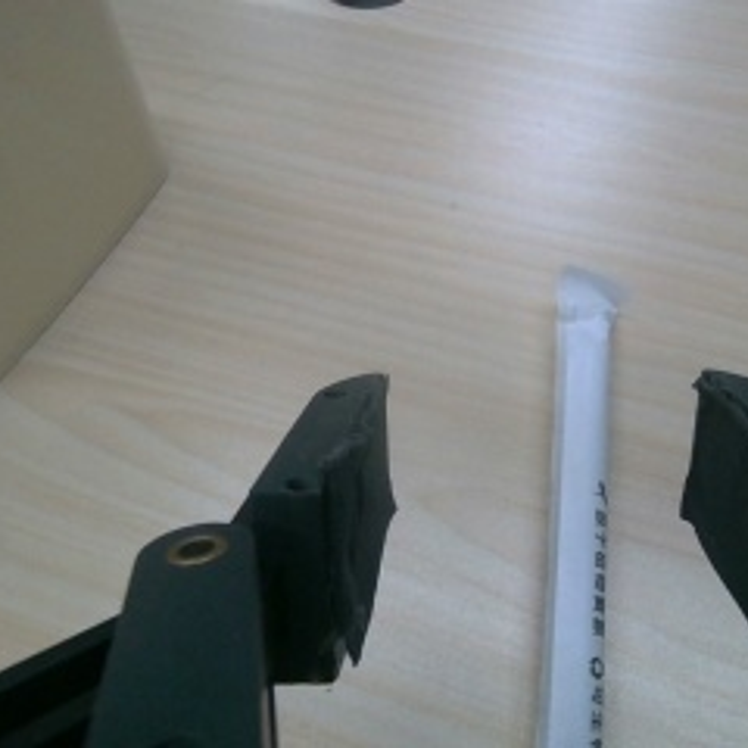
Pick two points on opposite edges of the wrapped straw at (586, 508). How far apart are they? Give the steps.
True size ≈ 1.5 cm
Edge pixels: (553, 507), (606, 509)
Size in the image = √((606 − 553)² + (509 − 507)²) = 53 px
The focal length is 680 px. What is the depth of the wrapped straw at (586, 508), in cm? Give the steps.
Distance = focal length × true size / size in the image = 680 × 1.5 / 53 = 19.2 cm
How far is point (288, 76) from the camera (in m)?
0.30
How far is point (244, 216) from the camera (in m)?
0.26
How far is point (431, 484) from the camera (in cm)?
19.8
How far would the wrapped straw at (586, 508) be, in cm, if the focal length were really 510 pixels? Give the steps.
Distance = focal length × true size / size in the image = 510 × 1.5 / 53 = 14.4 cm
